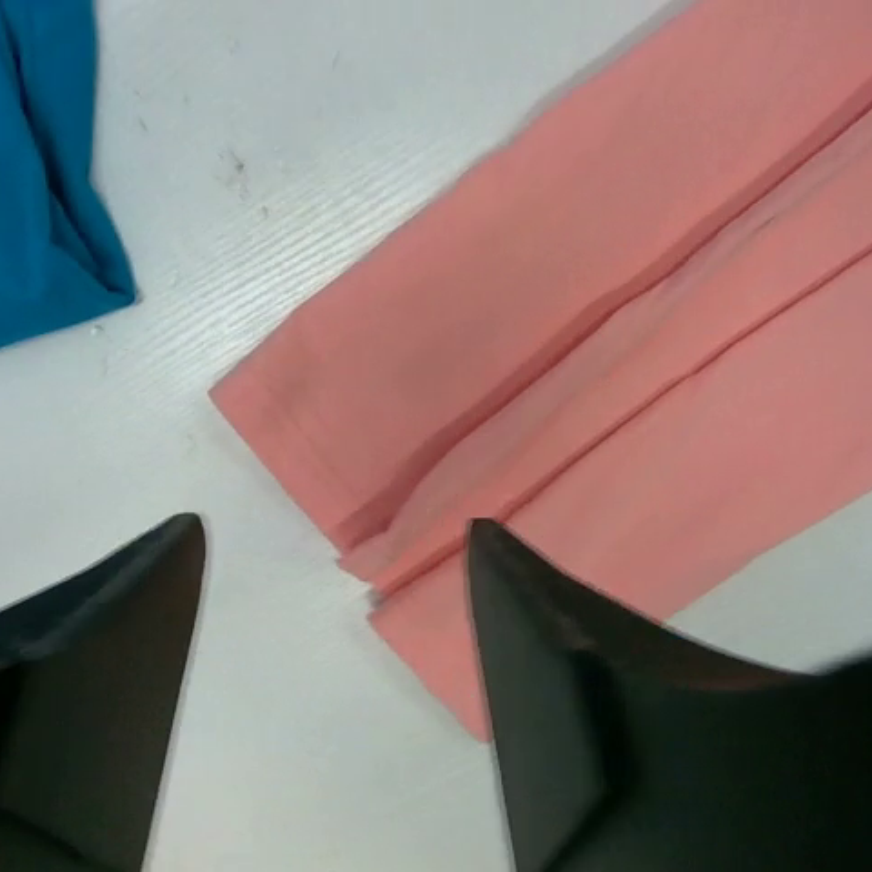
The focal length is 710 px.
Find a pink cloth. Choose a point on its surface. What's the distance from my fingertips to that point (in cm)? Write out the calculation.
Where the fingertips would meet: pixel (335, 528), depth ≈ 14.9 cm
Pink cloth: pixel (653, 344), depth ≈ 31.5 cm
Ahead = object depth − fingertip depth = 31.5 − 14.9 = 16.6 cm
Right of the fingertips ≈ 13.5 cm
Down from the fingertips ≈ -6.3 cm
Straight-line distance = √(ahead² + right² + down²) = √(16.6² + 13.5² + (-6.3)²) = 22.3 cm
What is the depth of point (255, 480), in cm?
33.5
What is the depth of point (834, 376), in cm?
31.3
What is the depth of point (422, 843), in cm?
37.5
